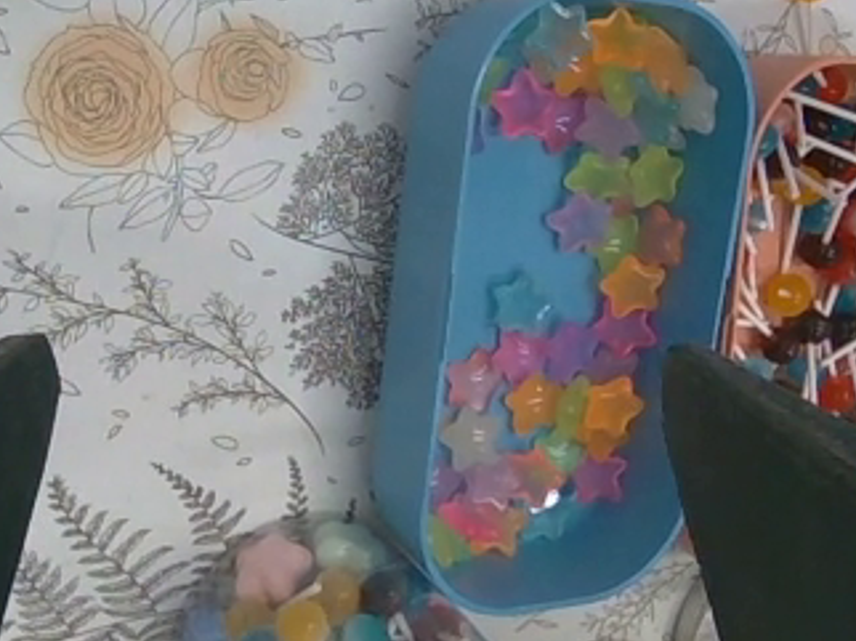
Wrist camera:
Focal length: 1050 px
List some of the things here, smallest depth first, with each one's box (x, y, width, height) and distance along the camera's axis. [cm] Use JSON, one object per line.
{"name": "star-shaped bead", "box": [492, 69, 61, 69], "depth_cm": 32.2}
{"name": "star-shaped bead", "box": [574, 98, 67, 59], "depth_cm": 32.5}
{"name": "star-shaped bead", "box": [564, 152, 66, 47], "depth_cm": 33.6}
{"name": "star-shaped bead", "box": [492, 271, 64, 61], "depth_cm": 33.8}
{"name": "star-shaped bead", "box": [630, 144, 56, 63], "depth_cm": 33.9}
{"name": "star-shaped bead", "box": [447, 348, 53, 62], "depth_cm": 34.0}
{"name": "star-shaped bead", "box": [545, 192, 66, 61], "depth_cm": 34.0}
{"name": "star-shaped bead", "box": [439, 407, 63, 64], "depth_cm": 34.2}
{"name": "star-shaped bead", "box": [635, 205, 51, 64], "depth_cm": 34.3}
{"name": "star-shaped bead", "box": [492, 330, 53, 56], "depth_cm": 34.5}
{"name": "star-shaped bead", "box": [601, 255, 66, 62], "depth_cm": 34.8}
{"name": "star-shaped bead", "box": [505, 375, 56, 64], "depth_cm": 35.0}
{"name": "star-shaped bead", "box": [545, 322, 53, 61], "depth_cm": 35.0}
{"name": "star-shaped bead", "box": [593, 306, 64, 50], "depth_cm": 35.4}
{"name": "star-shaped bead", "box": [574, 457, 53, 46], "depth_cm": 36.2}

